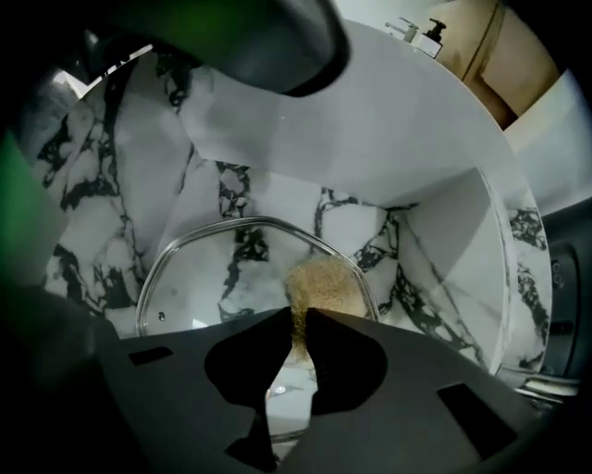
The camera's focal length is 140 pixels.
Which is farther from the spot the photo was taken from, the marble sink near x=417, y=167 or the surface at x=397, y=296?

The surface at x=397, y=296.

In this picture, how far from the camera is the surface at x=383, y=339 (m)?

About 0.048 m.

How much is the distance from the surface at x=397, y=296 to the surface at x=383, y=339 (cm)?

About 14.6 cm.

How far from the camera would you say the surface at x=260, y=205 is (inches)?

About 6.7 in.

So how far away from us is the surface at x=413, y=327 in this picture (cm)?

About 11.4 cm.

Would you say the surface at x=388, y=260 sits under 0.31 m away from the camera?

Yes.

